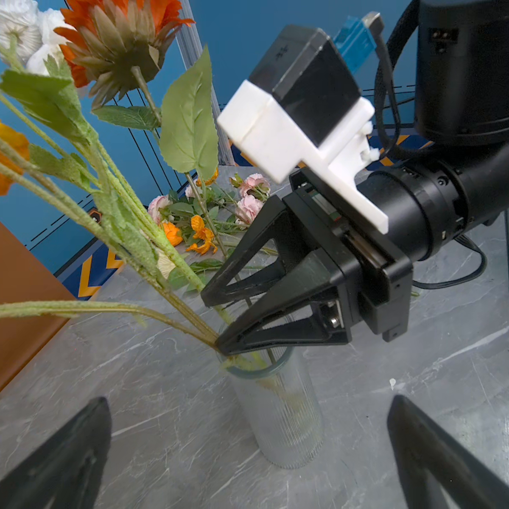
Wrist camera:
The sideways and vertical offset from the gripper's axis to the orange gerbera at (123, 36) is 3.5 inches left and 4.9 inches up.
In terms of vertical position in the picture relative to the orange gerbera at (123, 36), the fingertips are further down.
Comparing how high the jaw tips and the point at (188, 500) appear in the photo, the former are higher.
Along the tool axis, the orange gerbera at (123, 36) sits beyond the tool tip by 7.5 inches.
